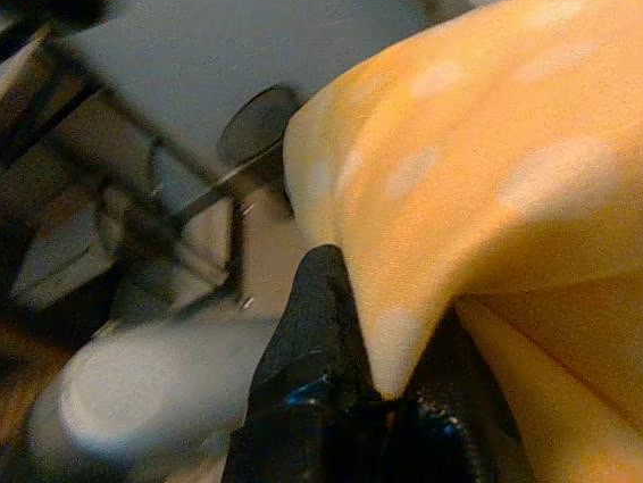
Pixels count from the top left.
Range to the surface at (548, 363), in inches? 2.9
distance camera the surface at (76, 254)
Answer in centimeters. 109.3
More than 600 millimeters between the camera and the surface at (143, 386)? no
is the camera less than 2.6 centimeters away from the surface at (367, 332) no
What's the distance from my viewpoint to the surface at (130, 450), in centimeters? 28.6
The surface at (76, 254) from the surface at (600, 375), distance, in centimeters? 119.5
